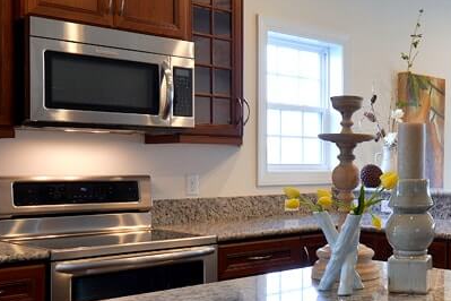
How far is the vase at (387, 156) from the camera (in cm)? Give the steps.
Edges: (384, 145), (384, 172)
True size ≈ 17.9 cm
Size in the image = 172 - 145 = 27 px
Focal length ≈ 630 px
Depth = focal length · true size / size in the image = 630 · 17.9 / 27 = 417.7 cm
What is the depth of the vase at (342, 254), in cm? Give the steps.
Edges: (349, 213), (349, 295)
True size ≈ 20.0 cm
Size in the image = 295 - 213 = 82 px
Depth = focal length · true size / size in the image = 630 · 20.0 / 82 = 153.7 cm
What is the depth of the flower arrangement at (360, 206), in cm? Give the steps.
Edges: (285, 188), (380, 205)
True size ≈ 23.8 cm
Size in the image = √((380 - 285)² + (205 - 188)²) = 97 px
Depth = focal length · true size / size in the image = 630 · 23.8 / 97 = 154.6 cm
